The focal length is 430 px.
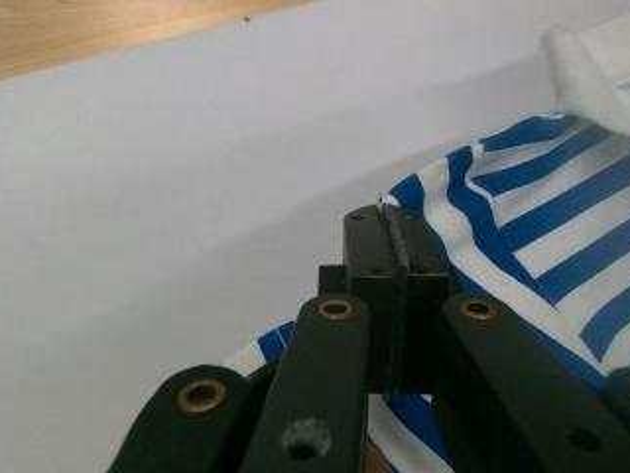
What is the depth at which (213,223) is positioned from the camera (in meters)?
0.150

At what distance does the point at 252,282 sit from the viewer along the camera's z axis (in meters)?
0.140

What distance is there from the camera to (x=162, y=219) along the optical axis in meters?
0.150

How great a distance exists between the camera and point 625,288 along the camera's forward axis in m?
0.142

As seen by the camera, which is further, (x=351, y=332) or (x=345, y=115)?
(x=345, y=115)

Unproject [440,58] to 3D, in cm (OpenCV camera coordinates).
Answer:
(6.2, -8.9, 20.9)

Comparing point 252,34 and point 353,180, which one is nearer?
point 353,180

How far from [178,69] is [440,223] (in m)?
0.131

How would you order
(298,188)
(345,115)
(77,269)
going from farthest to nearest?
1. (345,115)
2. (298,188)
3. (77,269)

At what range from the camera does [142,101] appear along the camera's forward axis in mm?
179

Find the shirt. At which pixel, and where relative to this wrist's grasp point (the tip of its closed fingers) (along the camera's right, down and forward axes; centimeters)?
[609,245], offset (9.5, 0.1, 4.4)

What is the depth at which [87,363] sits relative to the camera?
0.405 ft

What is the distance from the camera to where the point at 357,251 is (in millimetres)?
91

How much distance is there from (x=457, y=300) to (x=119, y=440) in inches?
3.74

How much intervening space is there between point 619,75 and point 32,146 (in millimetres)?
231

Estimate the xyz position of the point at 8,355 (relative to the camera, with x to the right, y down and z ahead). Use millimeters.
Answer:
(-86, 33, 123)

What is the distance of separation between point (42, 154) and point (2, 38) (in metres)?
0.105

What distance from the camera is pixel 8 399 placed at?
0.385ft
